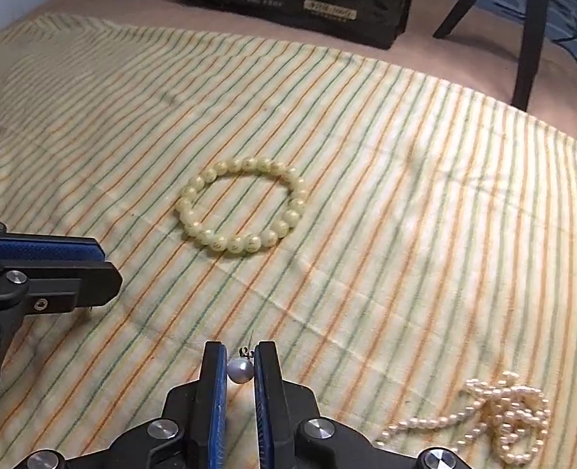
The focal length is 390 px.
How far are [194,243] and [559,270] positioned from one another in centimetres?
18.8

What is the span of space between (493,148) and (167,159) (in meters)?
0.199

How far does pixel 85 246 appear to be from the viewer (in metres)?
0.138

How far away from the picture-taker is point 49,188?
18.6 centimetres

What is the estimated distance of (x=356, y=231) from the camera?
17.7 centimetres

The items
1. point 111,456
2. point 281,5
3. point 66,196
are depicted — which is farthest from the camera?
point 281,5

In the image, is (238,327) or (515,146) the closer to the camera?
(238,327)

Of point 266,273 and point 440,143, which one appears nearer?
point 266,273

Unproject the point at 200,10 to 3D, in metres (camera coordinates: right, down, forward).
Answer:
(-0.080, -0.221, 0.332)

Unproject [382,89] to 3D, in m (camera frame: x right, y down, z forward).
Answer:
(0.066, -0.099, 0.251)

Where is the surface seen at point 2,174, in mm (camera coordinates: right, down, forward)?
(-174, -40, 192)

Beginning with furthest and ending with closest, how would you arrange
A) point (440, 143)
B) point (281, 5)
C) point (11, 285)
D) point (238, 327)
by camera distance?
point (281, 5) → point (440, 143) → point (238, 327) → point (11, 285)

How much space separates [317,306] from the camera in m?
0.155

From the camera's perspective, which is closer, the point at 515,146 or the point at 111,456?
the point at 111,456

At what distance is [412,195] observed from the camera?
194 mm

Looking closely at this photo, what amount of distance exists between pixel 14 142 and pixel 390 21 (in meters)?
0.299

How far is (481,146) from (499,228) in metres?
0.065

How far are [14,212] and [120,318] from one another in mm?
98

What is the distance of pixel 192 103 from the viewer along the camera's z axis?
231 mm

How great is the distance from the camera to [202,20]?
315 mm

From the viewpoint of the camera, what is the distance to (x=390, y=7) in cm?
27.3

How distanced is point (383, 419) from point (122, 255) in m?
0.131

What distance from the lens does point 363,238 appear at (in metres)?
0.176
